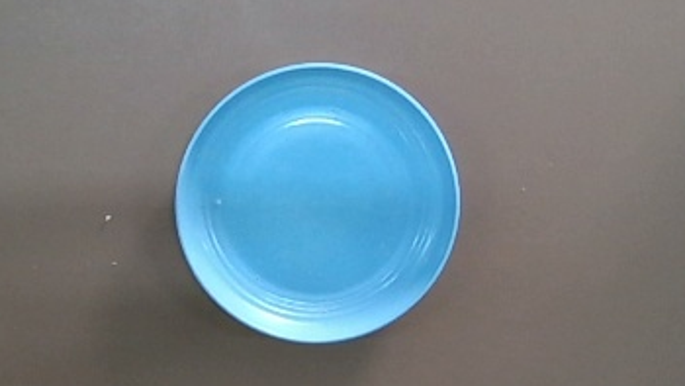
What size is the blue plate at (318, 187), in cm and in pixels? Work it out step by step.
Actual span ≈ 19.7 cm
Opposite edges: (177, 202), (458, 202)
Apparent span = 458 - 177 = 281 px
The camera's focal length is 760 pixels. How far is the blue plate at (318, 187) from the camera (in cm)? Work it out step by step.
Distance from the camera = focal length × actual span / apparent span = 760 × 19.7 / 281 = 53.3 cm
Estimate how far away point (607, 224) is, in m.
0.57
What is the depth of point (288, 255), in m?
0.55
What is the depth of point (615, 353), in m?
0.58
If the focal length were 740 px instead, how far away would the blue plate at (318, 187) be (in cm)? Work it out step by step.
Distance from the camera = focal length × actual span / apparent span = 740 × 19.7 / 281 = 51.9 cm
